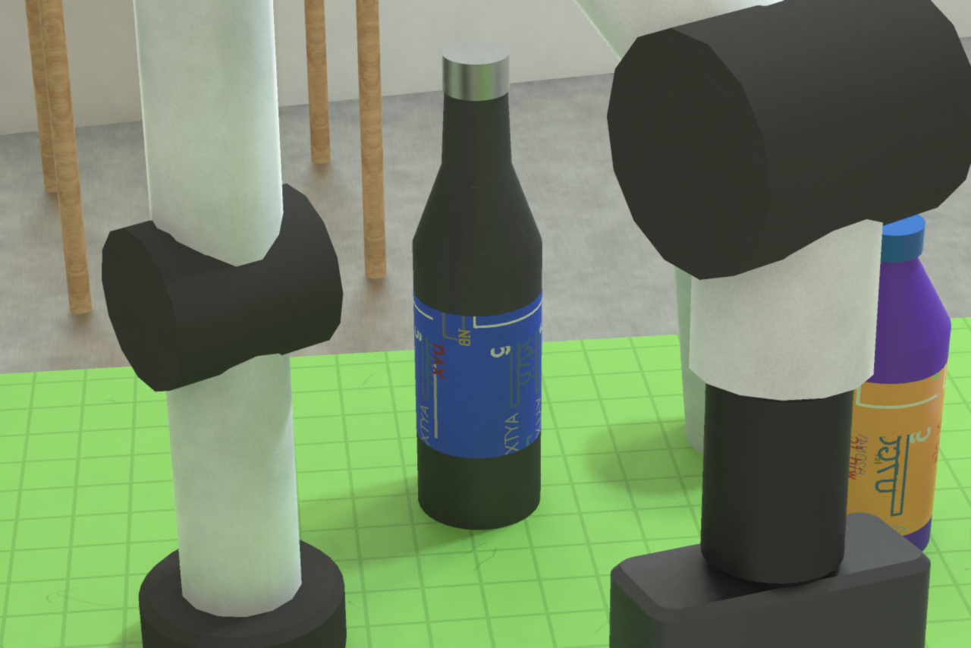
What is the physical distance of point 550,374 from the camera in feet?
4.01

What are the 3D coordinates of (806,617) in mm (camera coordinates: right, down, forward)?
(92, 84, 653)

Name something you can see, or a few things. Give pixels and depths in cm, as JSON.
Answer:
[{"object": "bottle", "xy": [477, 309], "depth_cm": 103.4}]

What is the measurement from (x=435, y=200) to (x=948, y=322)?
237mm

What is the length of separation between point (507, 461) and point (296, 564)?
0.453ft

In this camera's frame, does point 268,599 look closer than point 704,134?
No

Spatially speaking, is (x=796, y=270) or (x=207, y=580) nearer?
(x=796, y=270)

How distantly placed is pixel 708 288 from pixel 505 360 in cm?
43.2

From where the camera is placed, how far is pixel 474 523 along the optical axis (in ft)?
3.57

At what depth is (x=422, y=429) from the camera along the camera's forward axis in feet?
3.55

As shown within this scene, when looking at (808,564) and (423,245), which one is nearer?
(808,564)

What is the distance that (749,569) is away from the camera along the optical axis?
646mm

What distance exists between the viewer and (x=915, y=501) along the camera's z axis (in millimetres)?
1050

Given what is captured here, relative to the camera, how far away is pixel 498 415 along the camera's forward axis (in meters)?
1.06

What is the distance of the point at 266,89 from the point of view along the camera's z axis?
0.87 meters

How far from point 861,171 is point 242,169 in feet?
1.12

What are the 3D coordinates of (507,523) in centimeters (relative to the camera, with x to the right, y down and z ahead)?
(1.0, 9.5, 109.1)

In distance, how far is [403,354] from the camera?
124.4 centimetres
